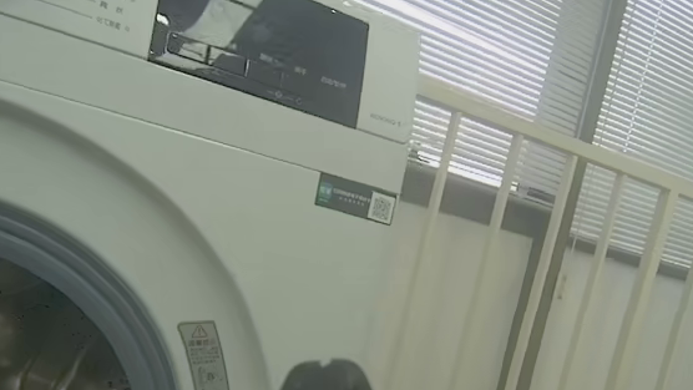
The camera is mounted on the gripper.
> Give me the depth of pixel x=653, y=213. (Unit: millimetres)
I'd estimate 1824 millimetres.
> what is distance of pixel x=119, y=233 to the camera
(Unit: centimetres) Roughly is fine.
About 42 centimetres.
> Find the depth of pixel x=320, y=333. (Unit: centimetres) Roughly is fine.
Approximately 46 centimetres.
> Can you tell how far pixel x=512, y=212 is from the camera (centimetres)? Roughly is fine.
169 centimetres, roughly.
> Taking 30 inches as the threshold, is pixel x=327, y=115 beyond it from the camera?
no
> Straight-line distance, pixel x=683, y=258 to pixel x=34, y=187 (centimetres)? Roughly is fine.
194 centimetres
